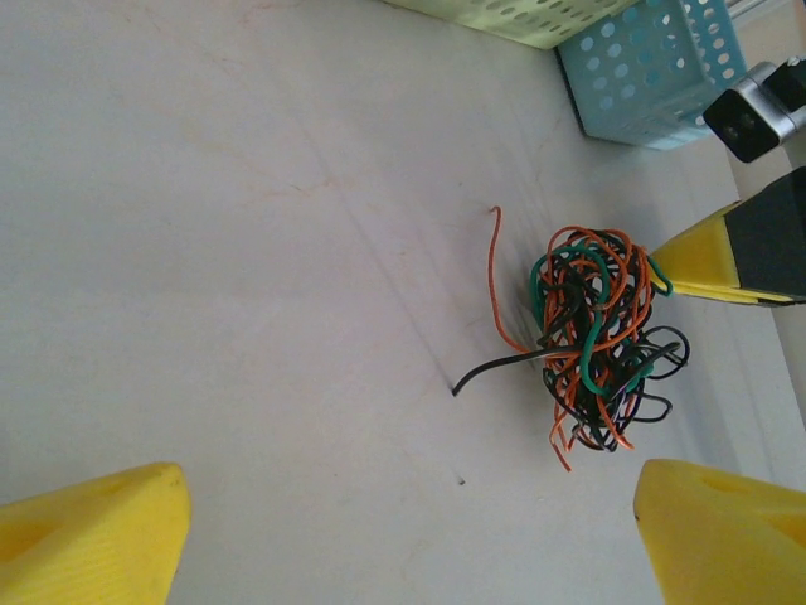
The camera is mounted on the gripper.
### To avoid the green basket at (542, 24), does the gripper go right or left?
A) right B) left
B)

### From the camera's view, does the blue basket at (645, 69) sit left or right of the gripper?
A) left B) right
B)

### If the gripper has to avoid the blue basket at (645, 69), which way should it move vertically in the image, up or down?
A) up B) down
B)

